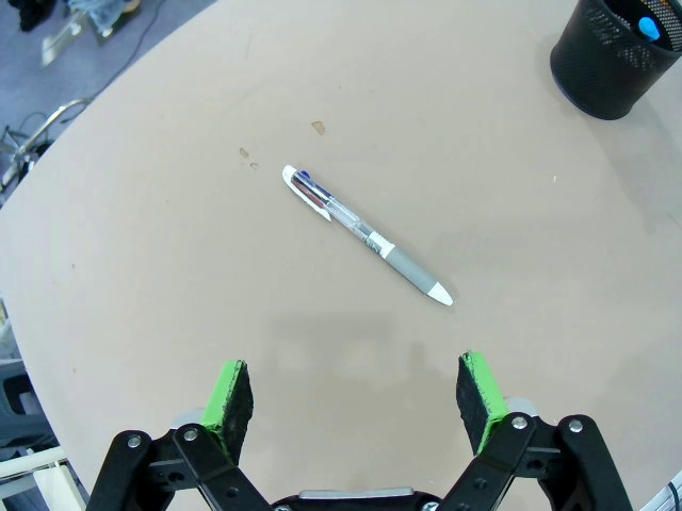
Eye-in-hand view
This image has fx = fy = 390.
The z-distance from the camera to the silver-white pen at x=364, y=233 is 24.3 centimeters.
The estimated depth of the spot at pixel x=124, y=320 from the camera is 27.1 centimeters.
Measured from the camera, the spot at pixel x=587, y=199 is 23.1 centimeters away.
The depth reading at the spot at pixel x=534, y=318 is 22.9 centimeters.
